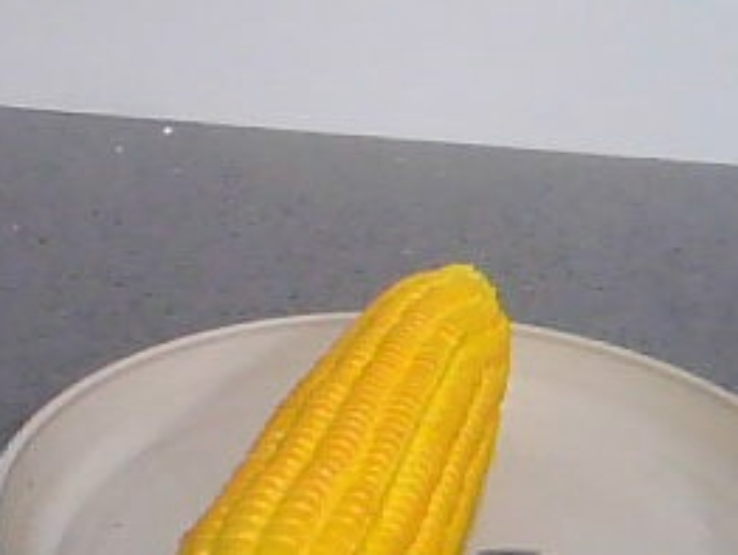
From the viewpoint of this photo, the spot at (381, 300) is 13.4 inches away.
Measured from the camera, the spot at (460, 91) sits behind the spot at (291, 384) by 11.4 inches.
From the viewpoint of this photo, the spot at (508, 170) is 23.6 inches away.
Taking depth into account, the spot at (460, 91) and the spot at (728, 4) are 5.2 inches apart.
